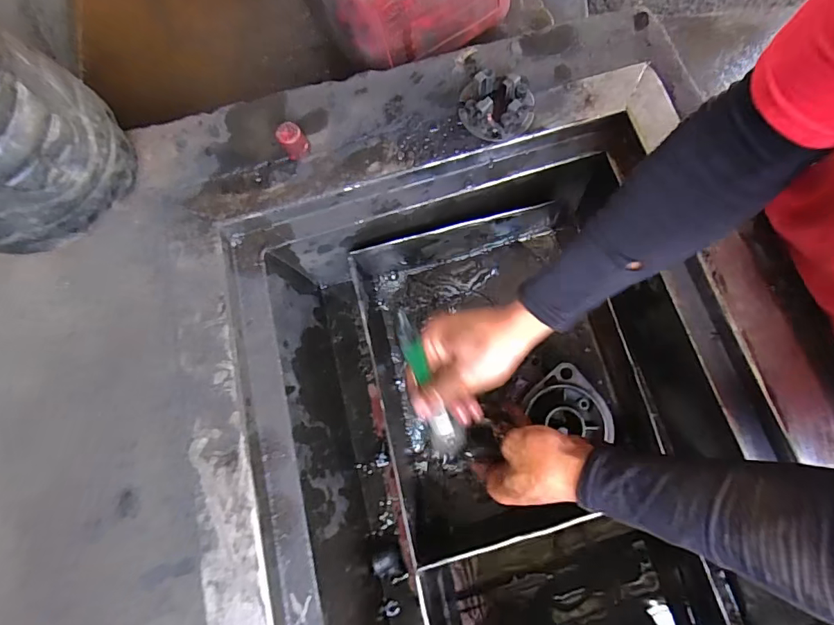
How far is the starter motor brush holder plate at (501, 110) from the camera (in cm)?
48.1
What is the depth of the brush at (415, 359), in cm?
43.8
